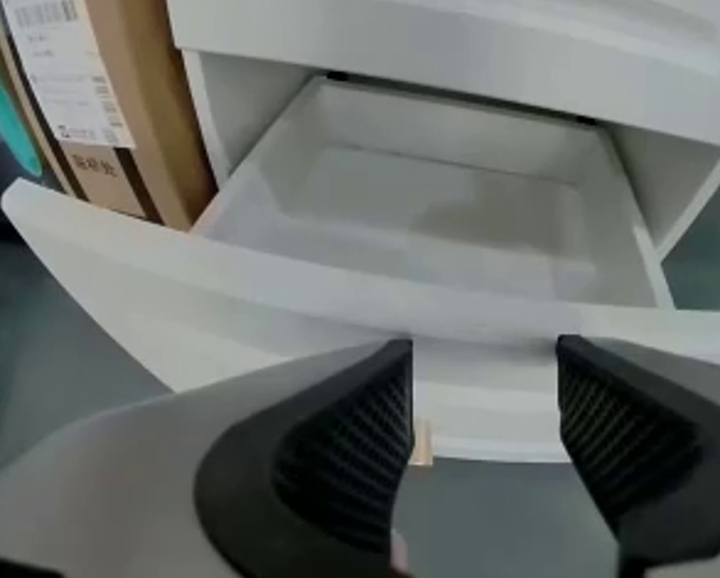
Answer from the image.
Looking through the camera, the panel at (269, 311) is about 12.8 centimetres away.
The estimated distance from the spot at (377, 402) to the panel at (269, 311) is 5.3 centimetres.
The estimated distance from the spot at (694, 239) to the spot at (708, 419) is 67.5 centimetres.
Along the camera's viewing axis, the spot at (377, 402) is 9.0 centimetres out.
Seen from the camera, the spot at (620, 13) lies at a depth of 11.1 centimetres.
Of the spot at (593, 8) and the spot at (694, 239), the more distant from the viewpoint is the spot at (694, 239).
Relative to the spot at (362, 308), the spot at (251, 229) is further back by 14.2 centimetres.
